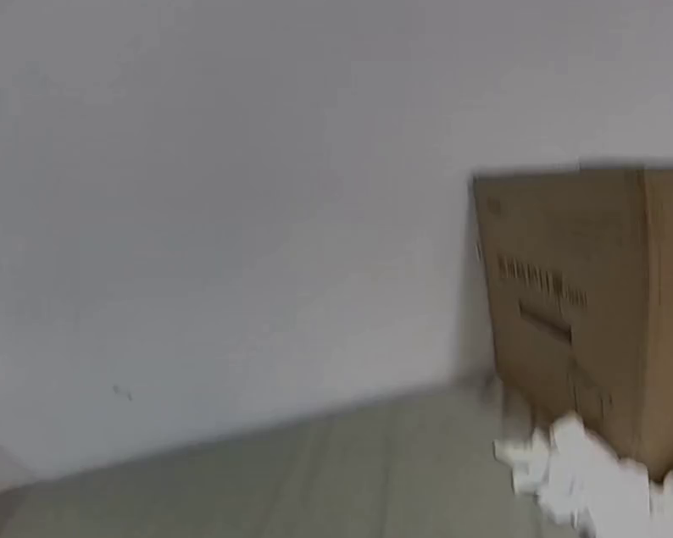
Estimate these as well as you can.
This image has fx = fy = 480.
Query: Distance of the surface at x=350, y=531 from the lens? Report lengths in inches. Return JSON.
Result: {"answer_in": 26.3}
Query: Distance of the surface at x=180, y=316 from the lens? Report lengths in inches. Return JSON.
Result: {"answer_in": 43.1}
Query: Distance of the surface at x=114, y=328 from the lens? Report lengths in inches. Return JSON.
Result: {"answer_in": 42.5}
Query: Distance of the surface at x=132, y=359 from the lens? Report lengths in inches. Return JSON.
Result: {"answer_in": 43.0}
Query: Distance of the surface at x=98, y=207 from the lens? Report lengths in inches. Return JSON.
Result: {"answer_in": 41.2}
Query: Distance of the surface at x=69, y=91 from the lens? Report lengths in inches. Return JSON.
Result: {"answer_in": 39.7}
